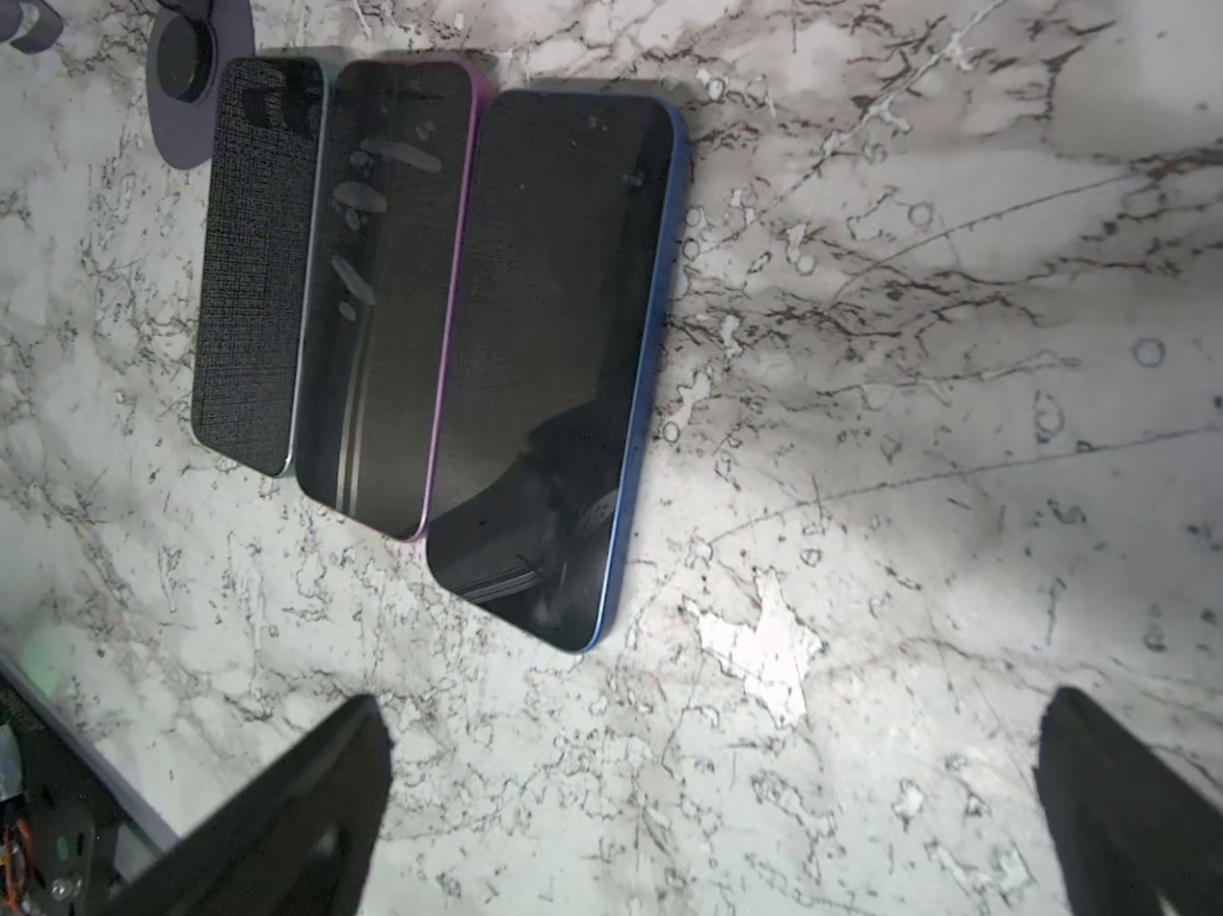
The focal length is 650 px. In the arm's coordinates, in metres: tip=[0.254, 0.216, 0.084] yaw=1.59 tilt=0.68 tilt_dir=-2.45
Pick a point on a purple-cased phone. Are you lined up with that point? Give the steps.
Purple-cased phone: pixel (405, 107)
Spot straight below the gripper: (827, 600)
Offset right in the image: about -0.134 m
Offset up in the image: about 0.136 m
Image right, in the arm's axes = (cos(yaw), sin(yaw)) = (cos(1.59), sin(1.59)) = (-0.019, 1.000)
Image up, in the arm's axes = (-sin(yaw), cos(yaw)) = (-1.000, -0.019)
Move = offset right * image right + offset up * image up = -0.134 * (-0.019, 1.000) + 0.136 * (-1.000, -0.019) = (-0.133, -0.137) m
Target = tip + move = (0.254, 0.216) + (-0.133, -0.137) = (0.121, 0.079) m
Length of the move = sqrt((-0.133)^2 + (-0.137)^2) = 0.191 m
Lined up (within 0.02 m)? 0.191 >= 0.02, so no
